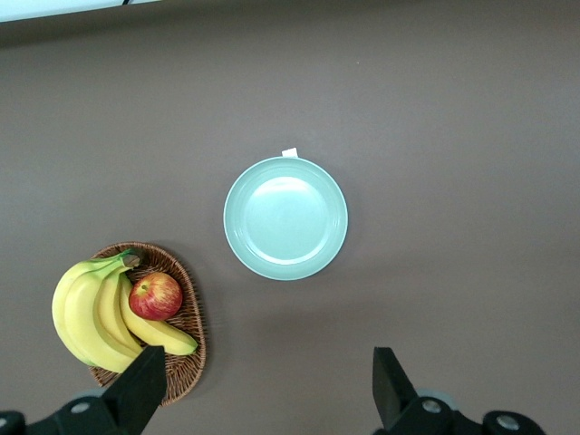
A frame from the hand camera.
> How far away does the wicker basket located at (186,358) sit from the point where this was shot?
~59.3cm.
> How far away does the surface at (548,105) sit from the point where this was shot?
~55.4cm.
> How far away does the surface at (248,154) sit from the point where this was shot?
~58.1cm.
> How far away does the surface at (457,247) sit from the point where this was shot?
~57.3cm.
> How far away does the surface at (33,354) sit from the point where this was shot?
~61.8cm.
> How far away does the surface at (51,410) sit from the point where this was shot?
~62.2cm.
